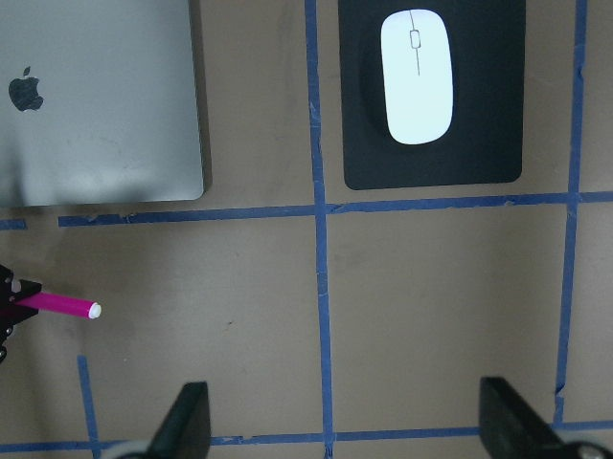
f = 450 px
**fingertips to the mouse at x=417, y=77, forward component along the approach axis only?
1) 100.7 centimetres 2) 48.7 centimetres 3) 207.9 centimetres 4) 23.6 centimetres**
4) 23.6 centimetres

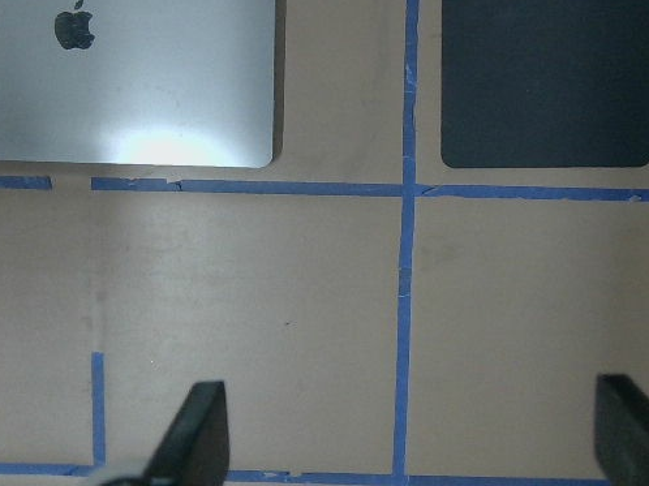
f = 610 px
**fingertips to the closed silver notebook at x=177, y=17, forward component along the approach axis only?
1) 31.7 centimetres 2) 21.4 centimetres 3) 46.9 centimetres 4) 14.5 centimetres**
1) 31.7 centimetres

